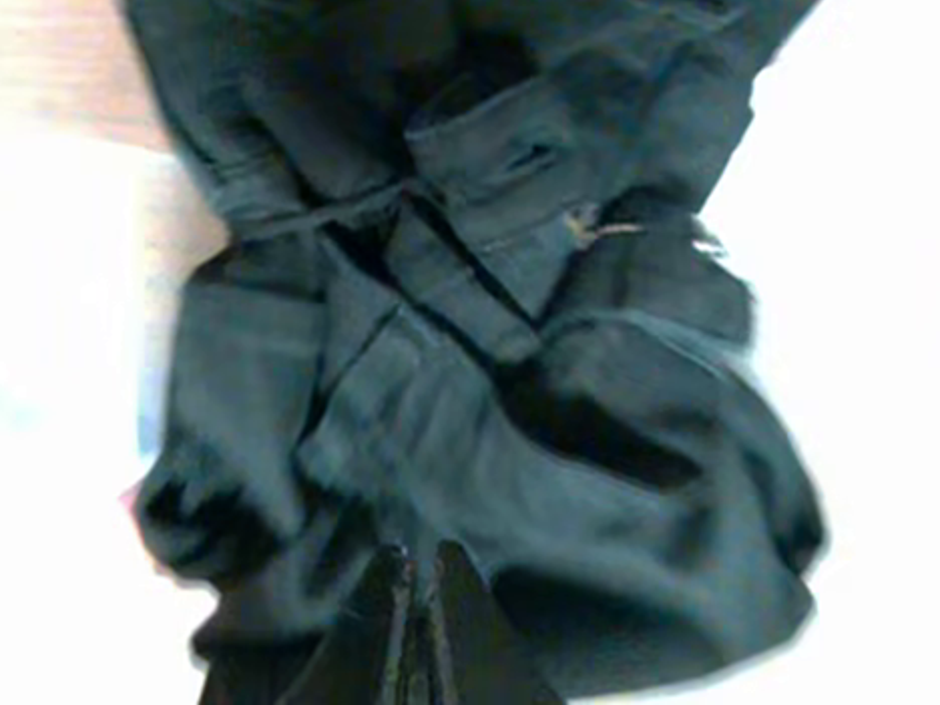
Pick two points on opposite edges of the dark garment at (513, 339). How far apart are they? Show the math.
Physical size ≈ 16.8 cm
Opposite edges: (177, 339), (748, 339)
Size in the image = 748 - 177 = 571 px
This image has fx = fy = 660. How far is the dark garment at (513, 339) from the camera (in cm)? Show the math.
Depth = focal length × physical size / size in the image = 660 × 16.8 / 571 = 19.4 cm
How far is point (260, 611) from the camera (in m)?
0.19
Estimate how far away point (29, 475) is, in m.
0.25
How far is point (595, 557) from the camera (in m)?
0.20
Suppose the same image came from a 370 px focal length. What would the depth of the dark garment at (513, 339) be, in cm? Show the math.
Depth = focal length × physical size / size in the image = 370 × 16.8 / 571 = 10.9 cm
